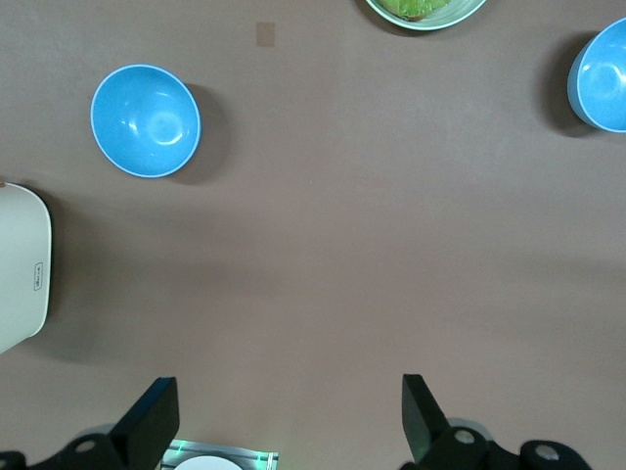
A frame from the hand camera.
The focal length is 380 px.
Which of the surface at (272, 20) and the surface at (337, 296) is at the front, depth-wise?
surface at (272, 20)
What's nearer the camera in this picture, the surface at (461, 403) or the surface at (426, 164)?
surface at (426, 164)
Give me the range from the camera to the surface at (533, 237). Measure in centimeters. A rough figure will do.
56
